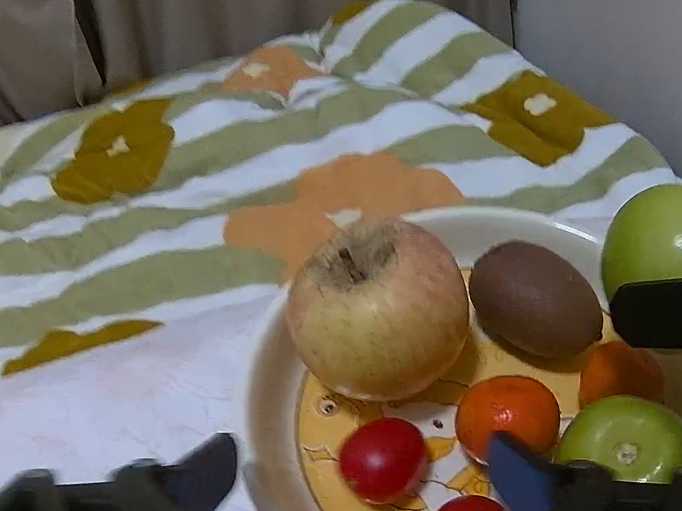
Looking at the small red tomato at (383, 456), how wide is it in m? Reply in plain English.
The span of the small red tomato at (383, 456) from edge to edge is 0.033 m.

Checking: how far is the plate from my camera right now in m? Reply in plain English.
The range from the camera to the plate is 0.210 m.

which is deeper the small red tomato at (383, 456) or the floral towel at (167, 201)
Reply in plain English.
In this photo, of the small red tomato at (383, 456) and the floral towel at (167, 201), the more distant one is the floral towel.

